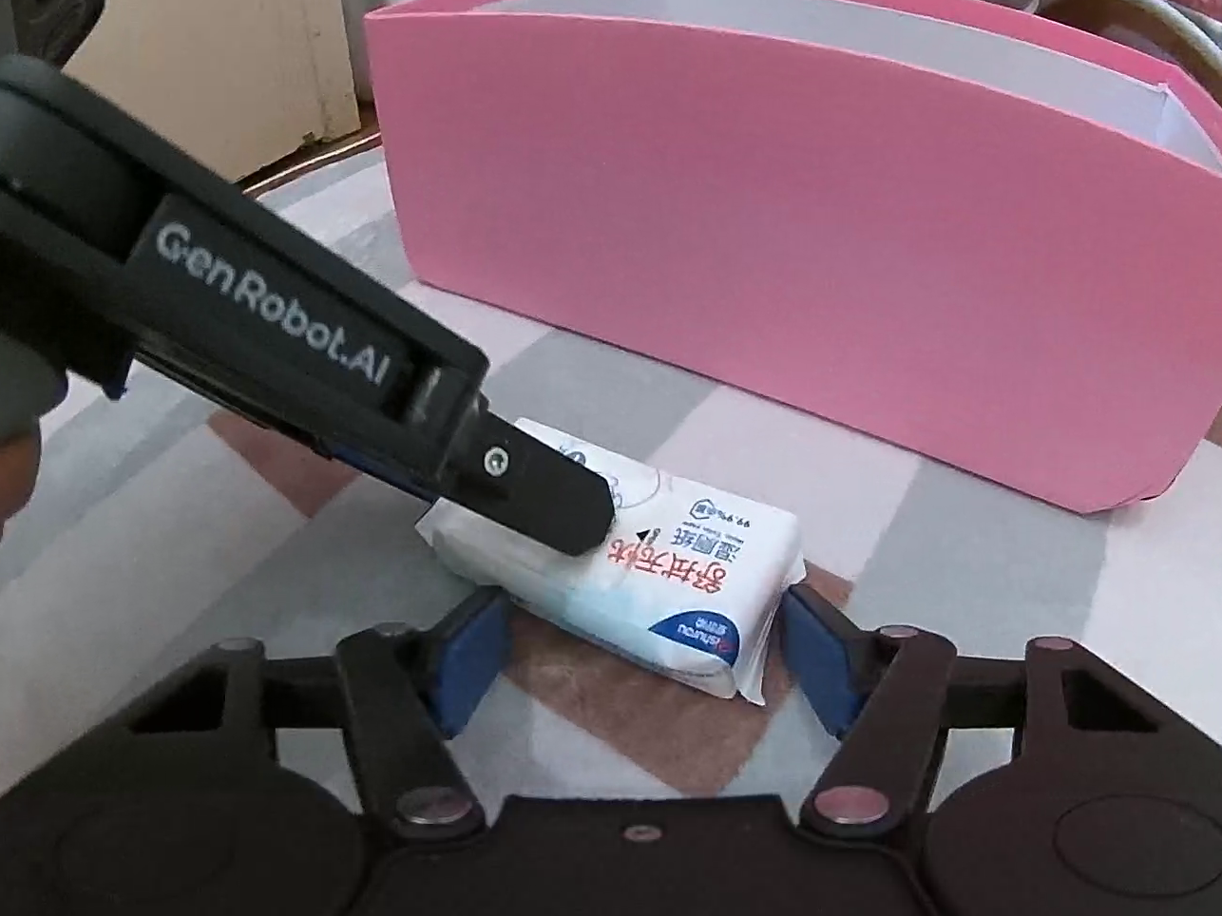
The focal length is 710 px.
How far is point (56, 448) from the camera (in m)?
0.20
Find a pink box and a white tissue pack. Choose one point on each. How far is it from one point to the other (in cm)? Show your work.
Pink box: pixel (975, 235), depth ≈ 14.8 cm
White tissue pack: pixel (685, 582), depth ≈ 13.3 cm
Gap across the image ≈ 10.2 cm
Depth gap = 14.8 - 13.3 = 1.5 cm
Distance = √(gap across the image² + depth gap²) = √(10.2² + 1.5²) = 10.3 cm
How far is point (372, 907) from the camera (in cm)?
4.3
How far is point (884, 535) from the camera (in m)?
0.18
